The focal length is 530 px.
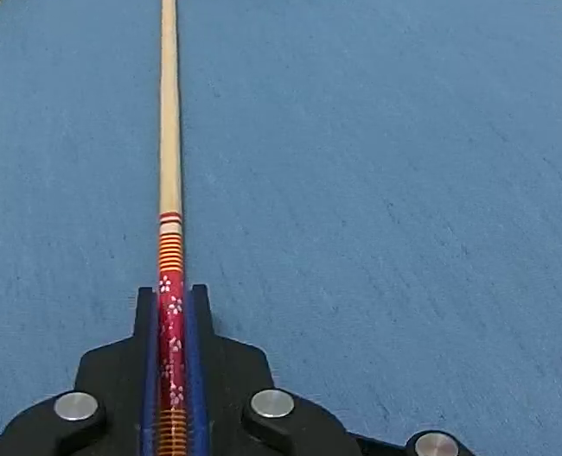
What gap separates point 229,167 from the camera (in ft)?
0.50

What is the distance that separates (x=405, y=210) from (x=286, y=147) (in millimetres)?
40

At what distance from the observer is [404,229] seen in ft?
0.45

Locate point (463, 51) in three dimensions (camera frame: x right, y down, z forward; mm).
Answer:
(67, -60, 175)

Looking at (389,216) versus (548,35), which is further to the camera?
(548,35)

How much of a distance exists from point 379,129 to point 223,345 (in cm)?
8.8

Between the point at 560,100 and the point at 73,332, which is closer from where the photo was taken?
the point at 73,332

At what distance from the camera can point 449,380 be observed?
0.12 m

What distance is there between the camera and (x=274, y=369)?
12.1 cm

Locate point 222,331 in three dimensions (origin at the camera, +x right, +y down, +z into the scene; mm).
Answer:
(-13, 25, 127)

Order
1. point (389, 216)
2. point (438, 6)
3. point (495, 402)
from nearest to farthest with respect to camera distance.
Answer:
point (495, 402), point (389, 216), point (438, 6)

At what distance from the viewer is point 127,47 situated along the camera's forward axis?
18.8 cm

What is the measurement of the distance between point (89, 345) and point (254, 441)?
0.213 ft

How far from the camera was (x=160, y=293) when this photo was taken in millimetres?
129

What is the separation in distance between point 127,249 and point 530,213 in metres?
0.11

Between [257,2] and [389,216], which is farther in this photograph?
[257,2]

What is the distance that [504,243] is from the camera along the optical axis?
134 mm

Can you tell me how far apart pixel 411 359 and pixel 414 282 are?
2.0 centimetres

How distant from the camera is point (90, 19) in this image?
0.661 ft

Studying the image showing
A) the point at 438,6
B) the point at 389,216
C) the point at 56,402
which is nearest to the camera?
the point at 56,402

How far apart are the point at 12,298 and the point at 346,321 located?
89 millimetres

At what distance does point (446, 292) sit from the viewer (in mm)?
128

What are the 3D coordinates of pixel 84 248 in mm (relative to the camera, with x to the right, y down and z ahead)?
(-54, 6, 140)
